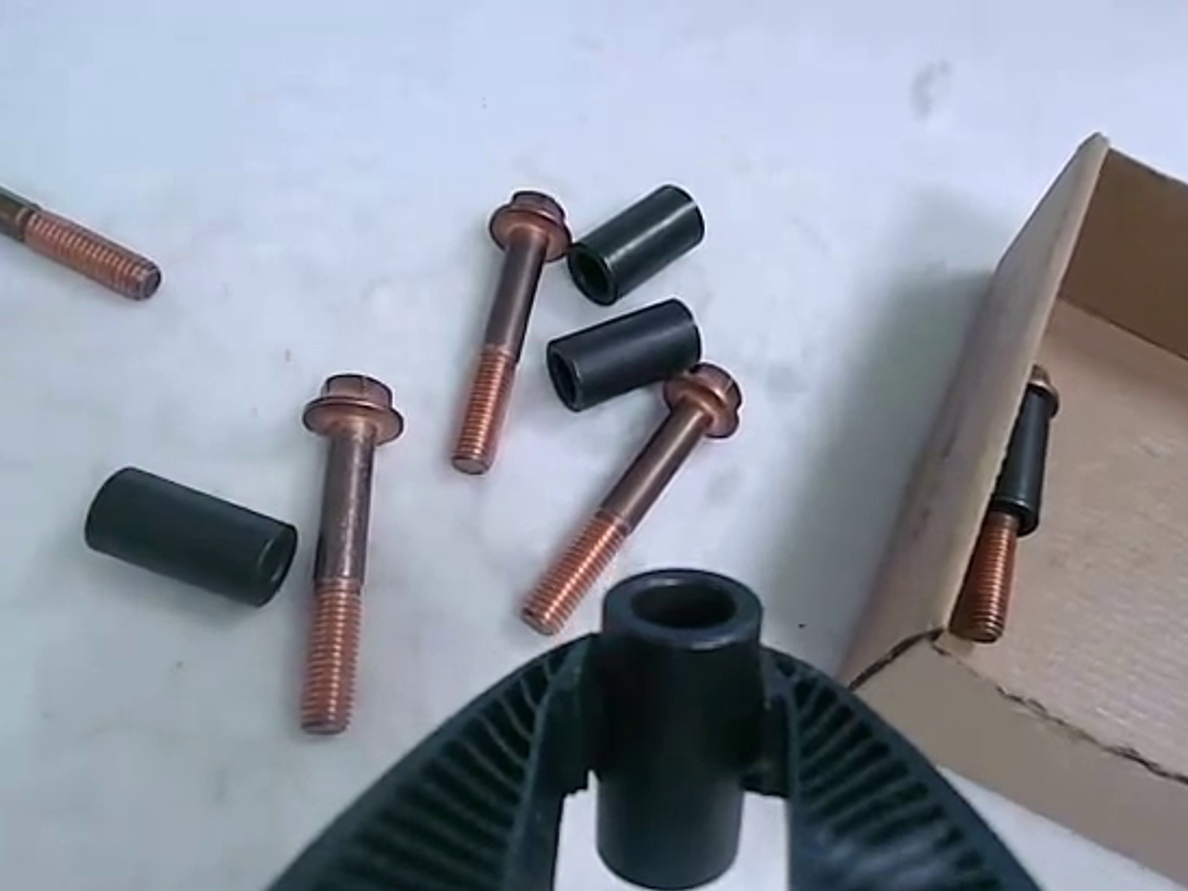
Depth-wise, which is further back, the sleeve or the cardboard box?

cardboard box

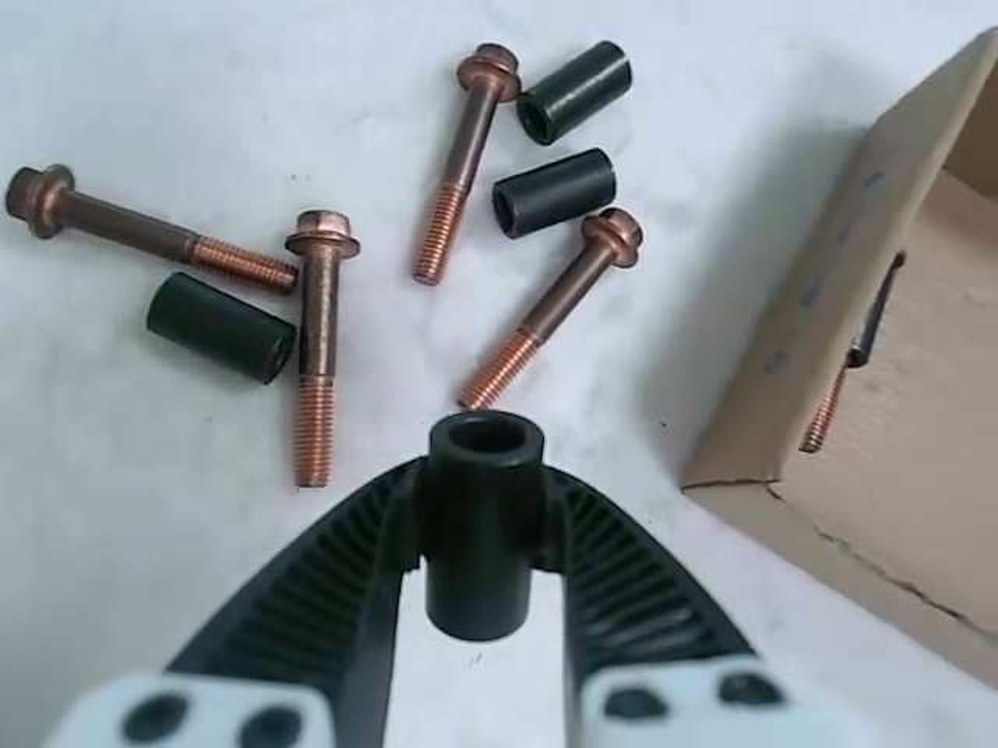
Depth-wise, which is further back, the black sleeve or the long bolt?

long bolt

